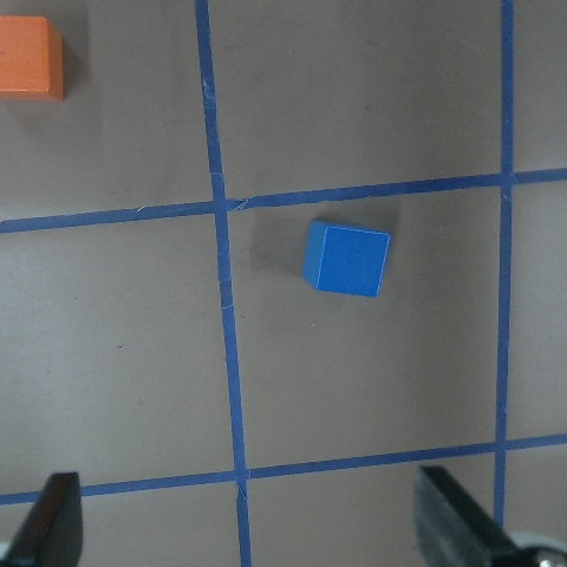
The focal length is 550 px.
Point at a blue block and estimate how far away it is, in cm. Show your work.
Position in the image: (346, 256)
Endpoints: (306, 253), (384, 266)
Size in the image = √((384 - 306)² + (266 - 253)²) = 79 px
Physical size ≈ 6.0 cm
Depth = focal length · physical size / size in the image = 550 · 6.0 / 79 = 41.8 cm
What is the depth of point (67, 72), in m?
0.420
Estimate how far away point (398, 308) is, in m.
0.468
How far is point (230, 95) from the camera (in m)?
0.428
